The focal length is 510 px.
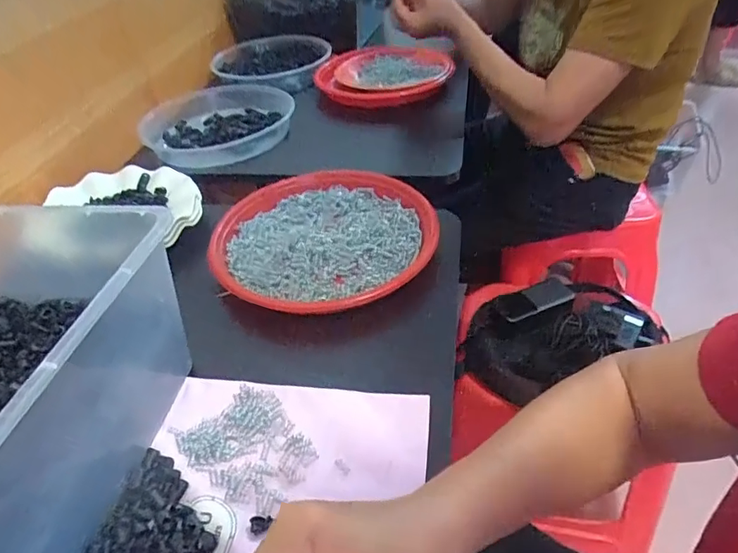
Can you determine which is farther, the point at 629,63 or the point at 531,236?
the point at 531,236

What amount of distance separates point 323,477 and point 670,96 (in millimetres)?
838

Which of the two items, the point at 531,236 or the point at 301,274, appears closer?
the point at 301,274

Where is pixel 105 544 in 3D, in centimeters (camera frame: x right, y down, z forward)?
(-16.8, 17.1, 32.5)

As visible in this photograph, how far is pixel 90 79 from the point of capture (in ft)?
2.263

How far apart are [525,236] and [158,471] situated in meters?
0.841

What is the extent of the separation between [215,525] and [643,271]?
1.093 meters

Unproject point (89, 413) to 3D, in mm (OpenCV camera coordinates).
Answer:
(-194, 95, 353)

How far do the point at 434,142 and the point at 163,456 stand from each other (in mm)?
838

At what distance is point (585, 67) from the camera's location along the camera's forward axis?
81.2 cm

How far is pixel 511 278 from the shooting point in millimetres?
1143

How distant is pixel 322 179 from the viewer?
62.0cm

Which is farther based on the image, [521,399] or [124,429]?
[521,399]

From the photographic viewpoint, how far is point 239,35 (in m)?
1.132

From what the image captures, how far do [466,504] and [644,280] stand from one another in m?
1.068

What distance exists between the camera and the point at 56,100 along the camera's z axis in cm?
67.9

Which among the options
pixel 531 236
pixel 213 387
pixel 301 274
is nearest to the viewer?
pixel 213 387

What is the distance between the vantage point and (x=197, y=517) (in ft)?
1.123

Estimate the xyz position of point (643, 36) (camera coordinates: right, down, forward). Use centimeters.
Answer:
(38.5, -33.7, 71.4)

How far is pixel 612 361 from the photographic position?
0.385 m

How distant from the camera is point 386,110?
866 mm

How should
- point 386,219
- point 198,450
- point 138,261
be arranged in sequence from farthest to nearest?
point 386,219, point 198,450, point 138,261

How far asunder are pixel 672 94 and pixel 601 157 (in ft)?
0.473
